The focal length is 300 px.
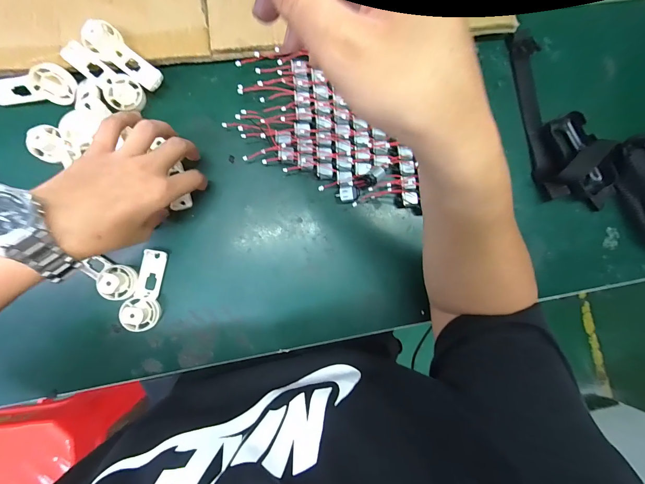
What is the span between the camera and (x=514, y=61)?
1.322ft

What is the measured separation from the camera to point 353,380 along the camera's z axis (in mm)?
279

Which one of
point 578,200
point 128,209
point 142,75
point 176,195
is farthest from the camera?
point 578,200

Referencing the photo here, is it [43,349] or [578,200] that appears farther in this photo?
[578,200]

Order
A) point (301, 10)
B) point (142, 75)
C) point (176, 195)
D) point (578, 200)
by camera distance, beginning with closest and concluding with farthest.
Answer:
point (301, 10) → point (176, 195) → point (142, 75) → point (578, 200)

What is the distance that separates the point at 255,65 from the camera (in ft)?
1.16

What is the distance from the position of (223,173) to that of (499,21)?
1.309 ft

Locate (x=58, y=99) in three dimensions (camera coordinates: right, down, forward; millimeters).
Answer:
(-312, -168, 348)

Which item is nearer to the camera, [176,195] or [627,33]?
[176,195]

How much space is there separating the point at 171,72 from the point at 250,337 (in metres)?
0.34

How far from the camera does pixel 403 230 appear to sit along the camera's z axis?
0.38m

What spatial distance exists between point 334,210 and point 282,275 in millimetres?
105

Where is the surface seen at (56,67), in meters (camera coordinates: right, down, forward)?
(-0.300, -0.197, 0.332)

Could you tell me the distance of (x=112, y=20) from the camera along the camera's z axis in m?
0.35

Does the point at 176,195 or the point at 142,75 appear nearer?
the point at 176,195

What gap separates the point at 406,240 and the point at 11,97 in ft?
1.61

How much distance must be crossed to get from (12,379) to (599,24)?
88.2 centimetres

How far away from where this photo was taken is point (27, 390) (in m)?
0.34

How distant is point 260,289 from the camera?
1.213ft

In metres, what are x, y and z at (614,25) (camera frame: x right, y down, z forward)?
(0.415, -0.307, 0.420)

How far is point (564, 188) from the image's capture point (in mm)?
383

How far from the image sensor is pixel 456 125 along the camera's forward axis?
14.0 centimetres

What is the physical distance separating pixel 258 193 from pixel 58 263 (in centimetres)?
20.7
